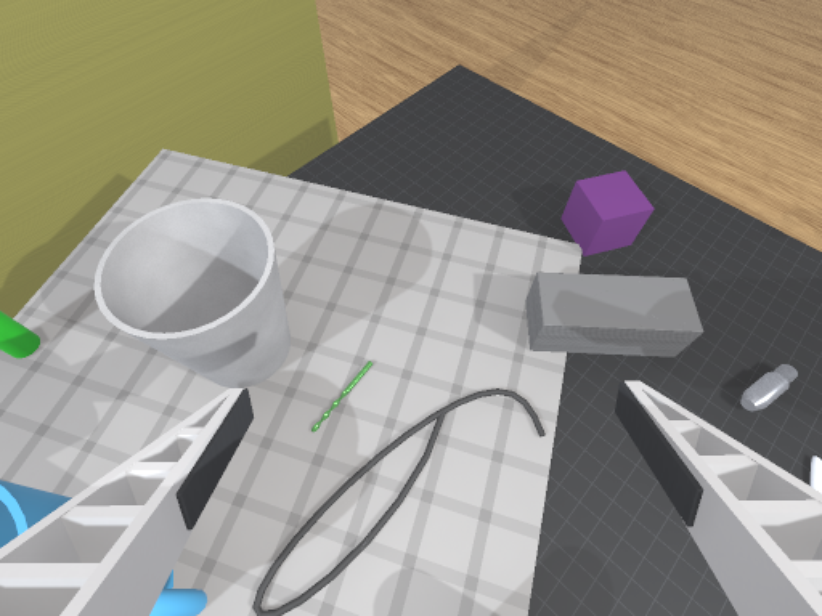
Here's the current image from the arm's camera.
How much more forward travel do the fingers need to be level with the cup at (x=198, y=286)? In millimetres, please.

176

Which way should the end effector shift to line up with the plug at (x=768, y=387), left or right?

right

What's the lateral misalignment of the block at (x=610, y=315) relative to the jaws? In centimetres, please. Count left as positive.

-11.3

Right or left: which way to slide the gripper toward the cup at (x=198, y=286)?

left

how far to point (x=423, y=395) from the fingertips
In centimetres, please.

18.6

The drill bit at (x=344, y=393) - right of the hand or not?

No.

